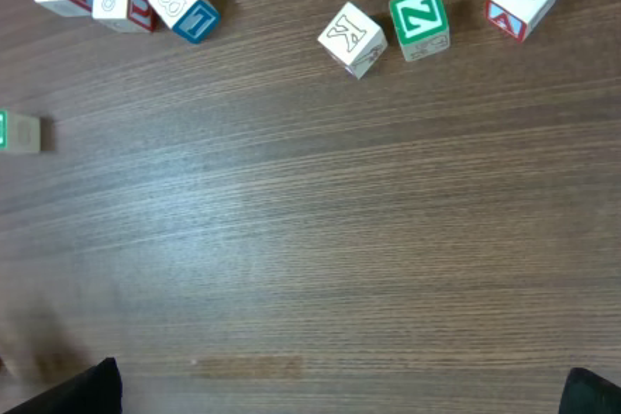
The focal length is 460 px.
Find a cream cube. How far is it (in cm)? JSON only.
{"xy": [352, 38], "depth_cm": 28.0}
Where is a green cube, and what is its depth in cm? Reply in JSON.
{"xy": [418, 7], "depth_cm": 27.0}
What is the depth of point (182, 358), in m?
0.347
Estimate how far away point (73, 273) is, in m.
0.372
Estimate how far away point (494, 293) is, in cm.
28.9
